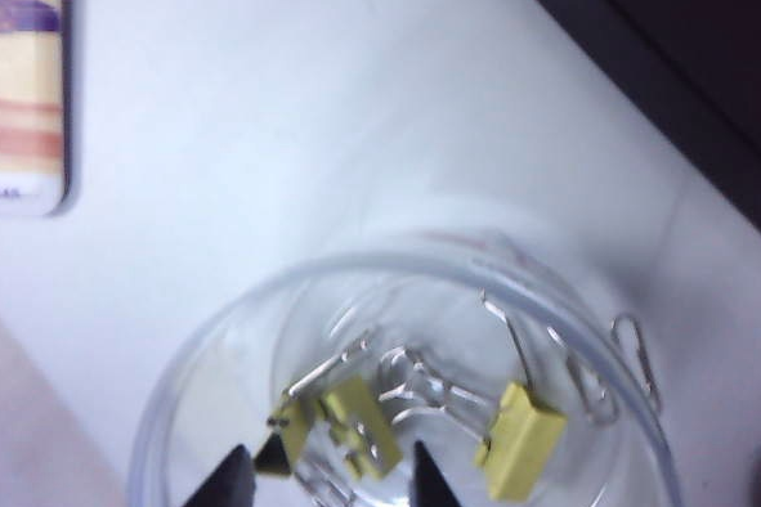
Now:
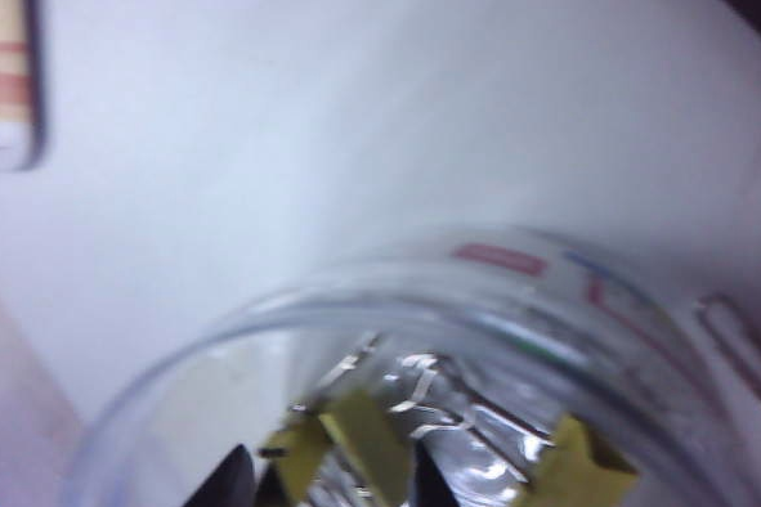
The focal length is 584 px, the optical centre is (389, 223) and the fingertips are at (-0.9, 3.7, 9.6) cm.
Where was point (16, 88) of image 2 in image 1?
[48, 143]
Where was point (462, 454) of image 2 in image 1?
[437, 428]
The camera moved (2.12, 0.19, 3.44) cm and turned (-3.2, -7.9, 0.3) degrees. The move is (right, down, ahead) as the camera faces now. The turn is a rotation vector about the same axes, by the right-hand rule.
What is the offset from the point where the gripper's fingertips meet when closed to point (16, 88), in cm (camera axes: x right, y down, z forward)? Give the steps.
In image 1: (48, 143)
Lens distortion: small
Corrected for the turn = (48, 143) rotated by (3.2, 7.9, -0.3) degrees = (146, 117)
Parallax in x = 146 - 16 = 130 px
Pixels from centre = 146 - 389 = -243 px
Depth = (focal length × move right - pixels from centre × move ahead) / parallax = (584 × 2.12 - (-243) × 3.44) / 130 = (1238.08 - (-835.92)) / 130 = 2074 / 130 = 16.0 cm
Right of the camera = (x - centre x) × depth / focal length = (16 - 389) × 16.0 / 584 = -10.2 cm
Down from the camera = (y - centre y) × depth / focal length = (88 - 223) × 16.0 / 584 = -3.7 cm
Offset = (right, down, depth) - fingertips = (-10.2, -3.7, 16.0) - (-0.9, 3.7, 9.6) = (-9.3, -7.4, 6.4) cm
Between the fingers? no
